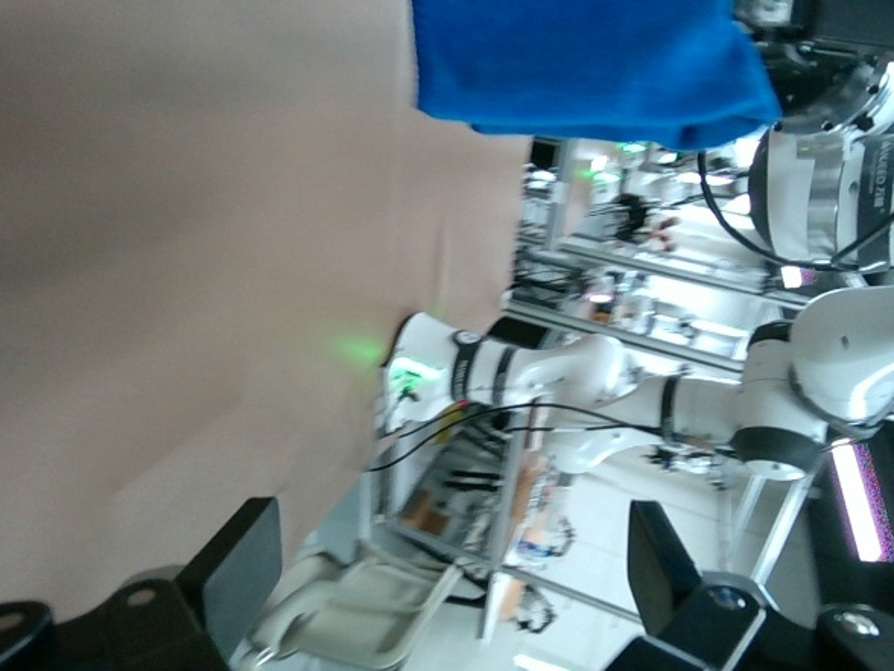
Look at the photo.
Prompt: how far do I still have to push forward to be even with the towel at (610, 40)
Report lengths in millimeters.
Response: I'd say 92 mm.

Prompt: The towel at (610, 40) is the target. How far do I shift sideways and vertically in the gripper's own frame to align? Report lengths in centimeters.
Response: Move 5.9 cm right and 16.7 cm up.

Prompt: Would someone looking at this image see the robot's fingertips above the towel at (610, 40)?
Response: No.

